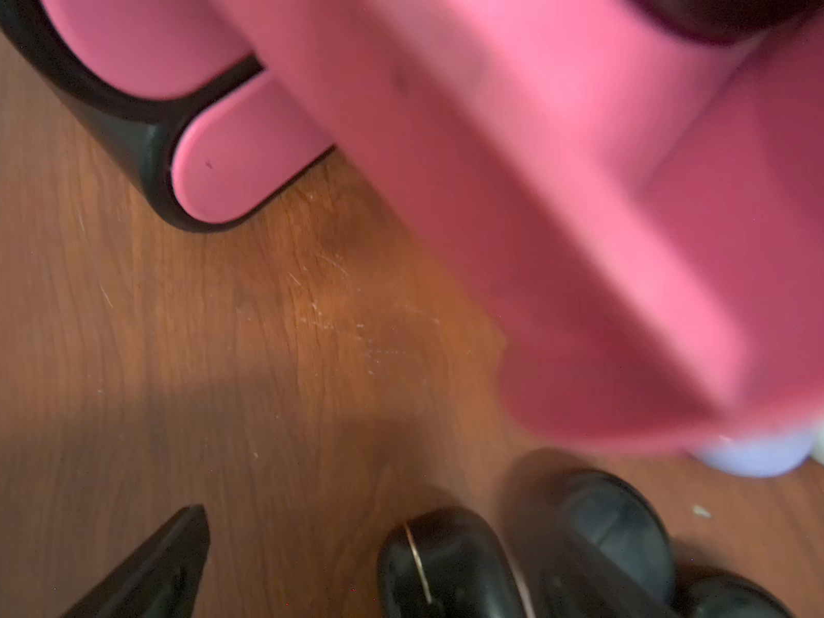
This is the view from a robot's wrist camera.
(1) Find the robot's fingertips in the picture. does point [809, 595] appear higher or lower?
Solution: lower
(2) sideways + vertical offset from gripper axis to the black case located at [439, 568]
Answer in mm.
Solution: 24 mm to the right and 35 mm down
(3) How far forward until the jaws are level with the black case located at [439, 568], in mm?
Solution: 6 mm
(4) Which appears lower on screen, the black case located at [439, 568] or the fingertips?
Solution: the black case located at [439, 568]
